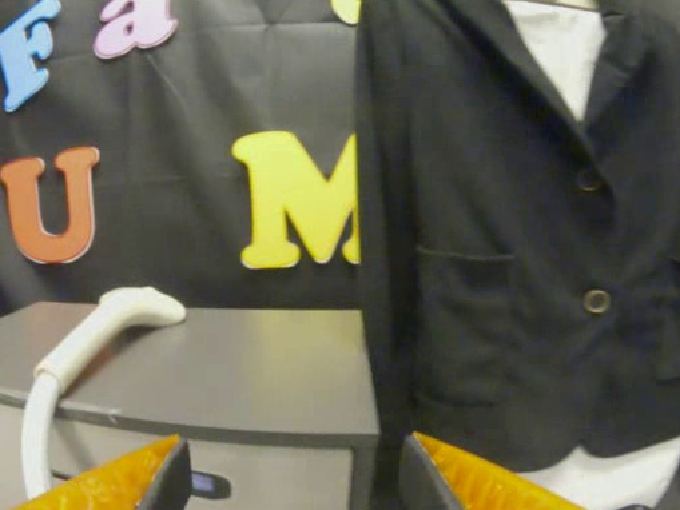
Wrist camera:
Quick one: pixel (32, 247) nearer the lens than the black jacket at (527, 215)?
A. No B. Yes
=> A.
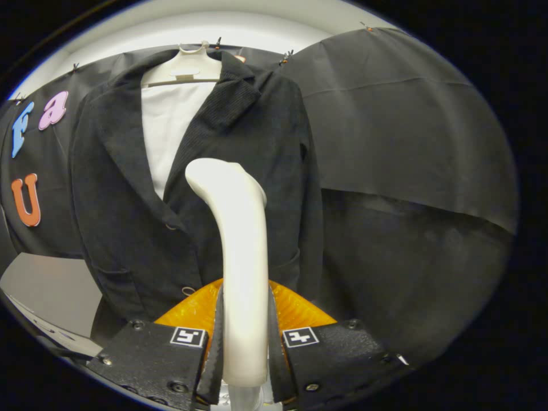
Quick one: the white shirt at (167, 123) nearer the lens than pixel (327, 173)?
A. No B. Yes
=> B.
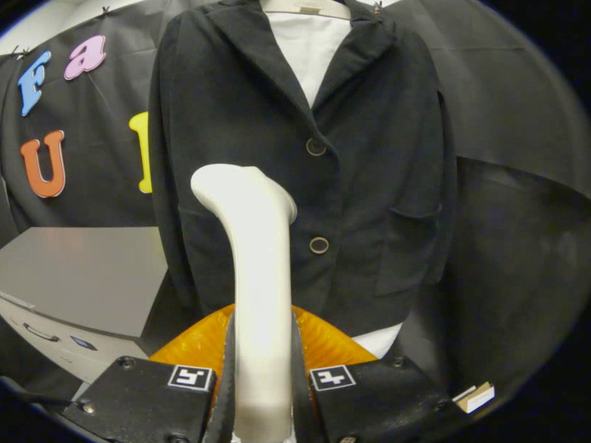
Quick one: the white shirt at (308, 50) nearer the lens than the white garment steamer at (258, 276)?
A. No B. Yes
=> A.
